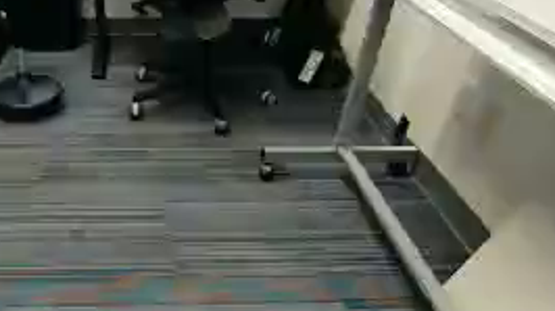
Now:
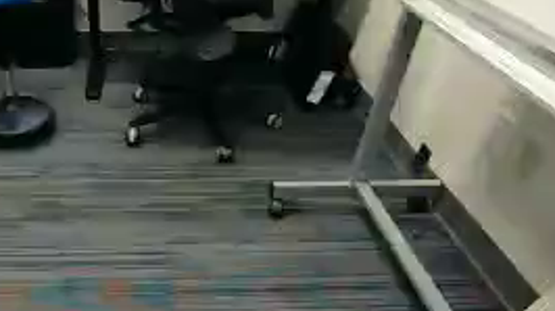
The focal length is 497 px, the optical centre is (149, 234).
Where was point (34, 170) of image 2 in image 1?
[44, 139]
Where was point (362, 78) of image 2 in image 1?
[348, 57]
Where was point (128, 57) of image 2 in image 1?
[131, 41]
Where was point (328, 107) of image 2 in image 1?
[318, 86]
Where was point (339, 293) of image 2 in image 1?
[322, 244]
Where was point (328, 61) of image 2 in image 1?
[318, 42]
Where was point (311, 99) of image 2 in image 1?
[303, 78]
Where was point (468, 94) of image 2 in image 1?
[440, 66]
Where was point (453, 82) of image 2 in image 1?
[428, 56]
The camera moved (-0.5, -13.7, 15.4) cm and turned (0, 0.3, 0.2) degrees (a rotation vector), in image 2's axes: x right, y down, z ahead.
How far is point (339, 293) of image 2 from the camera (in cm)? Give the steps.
In image 1: (322, 244)
Lens distortion: small
With the camera's turn undone = (322, 244) rotated by (0, -0.3, -0.2) degrees = (319, 243)
Parallax in y = 243 − 293 = -50 px
Pixels from centre = 243 − 234 = 9 px
Depth = (focal length × move down − pixels from centre × move ahead) ÷ parallax = (497 × (-13.7) − 9 × 15.4) ÷ (-50) = (-6808.9 − 138.6) ÷ (-50) = -6947.5 ÷ (-50) = 138.9 cm
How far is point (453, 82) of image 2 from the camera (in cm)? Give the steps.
In image 1: (428, 56)
Lens distortion: small
With the camera's turn undone = (428, 56) rotated by (0, -0.3, -0.2) degrees = (424, 56)
Parallax in x = 424 − 453 = -29 px
Pixels from centre = 424 − 149 = 275 px
Depth = (focal length × move right − pixels from centre × move ahead) ÷ parallax = (497 × (-0.5) − 275 × 15.4) ÷ (-29) = (-248.5 − 4235) ÷ (-29) = -4483.5 ÷ (-29) = 154.6 cm
